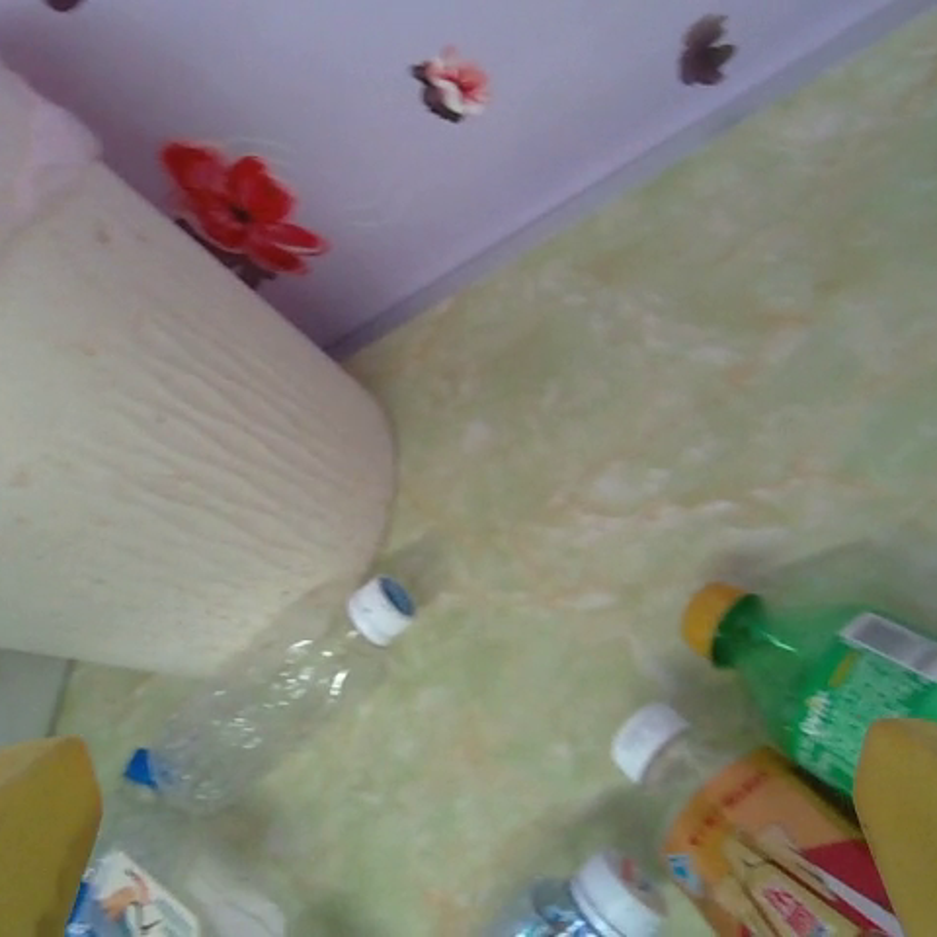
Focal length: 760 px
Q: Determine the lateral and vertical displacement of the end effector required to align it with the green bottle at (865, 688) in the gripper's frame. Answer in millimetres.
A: 122 millimetres to the right; 85 millimetres down
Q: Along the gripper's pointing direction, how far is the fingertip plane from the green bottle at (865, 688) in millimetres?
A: 112 millimetres
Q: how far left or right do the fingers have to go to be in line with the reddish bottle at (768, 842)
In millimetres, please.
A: 92 millimetres to the right
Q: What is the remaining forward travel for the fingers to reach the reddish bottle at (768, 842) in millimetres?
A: 92 millimetres
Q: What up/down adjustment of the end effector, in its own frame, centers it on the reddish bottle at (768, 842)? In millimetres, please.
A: 127 millimetres down
